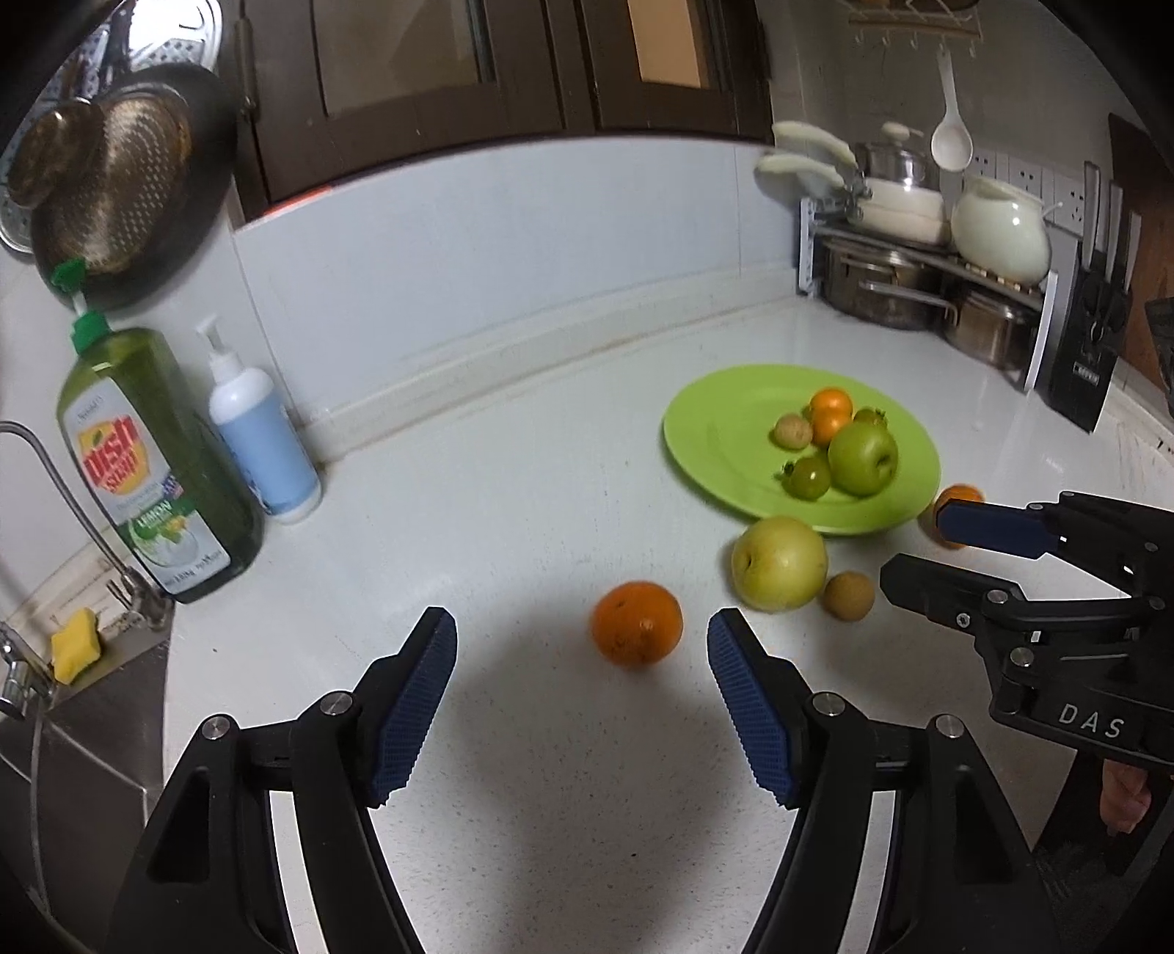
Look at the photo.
> Let's figure out how wide the small orange at (x=637, y=624) is. [cm]
4 cm
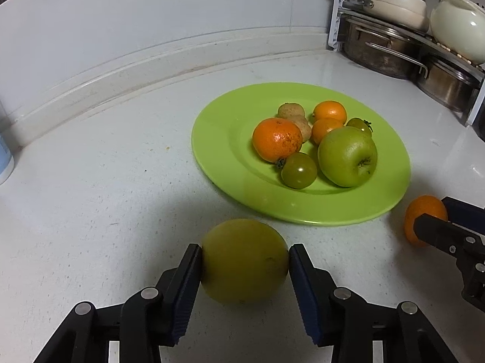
> Let's figure out how wide the large yellow-green fruit at (x=244, y=253) is. [cm]
4 cm
